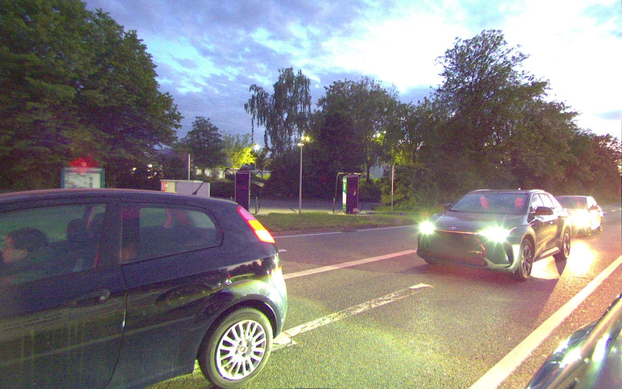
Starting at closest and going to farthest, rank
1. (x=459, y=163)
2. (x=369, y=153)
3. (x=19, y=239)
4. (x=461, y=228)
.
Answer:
(x=19, y=239) → (x=461, y=228) → (x=459, y=163) → (x=369, y=153)

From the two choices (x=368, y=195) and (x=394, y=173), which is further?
(x=368, y=195)

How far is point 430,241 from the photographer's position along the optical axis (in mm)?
6018

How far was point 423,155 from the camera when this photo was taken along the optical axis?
190 feet

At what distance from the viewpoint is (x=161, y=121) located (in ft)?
68.0

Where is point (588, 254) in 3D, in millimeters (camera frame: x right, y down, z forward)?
(6963, 1514, 7947)

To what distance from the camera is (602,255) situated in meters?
7.75

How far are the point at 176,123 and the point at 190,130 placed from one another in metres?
24.9

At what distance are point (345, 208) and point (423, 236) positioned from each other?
12141mm

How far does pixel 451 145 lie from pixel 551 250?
28.8m

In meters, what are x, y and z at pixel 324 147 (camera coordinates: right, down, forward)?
(1.99, -4.64, 36.26)

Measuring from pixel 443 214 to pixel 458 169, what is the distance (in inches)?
959

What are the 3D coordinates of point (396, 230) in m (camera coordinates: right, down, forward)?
(3.52, 1.49, 12.64)

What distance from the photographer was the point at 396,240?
32.8 ft

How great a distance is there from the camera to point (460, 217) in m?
6.21

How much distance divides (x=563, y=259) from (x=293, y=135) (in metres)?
27.7

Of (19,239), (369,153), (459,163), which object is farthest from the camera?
(369,153)

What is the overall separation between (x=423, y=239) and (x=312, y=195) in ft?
96.1

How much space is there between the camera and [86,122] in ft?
67.5

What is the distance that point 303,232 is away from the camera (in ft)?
37.6

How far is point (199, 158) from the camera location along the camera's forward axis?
45784mm

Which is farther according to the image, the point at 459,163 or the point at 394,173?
the point at 459,163

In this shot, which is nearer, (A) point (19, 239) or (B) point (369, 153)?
(A) point (19, 239)
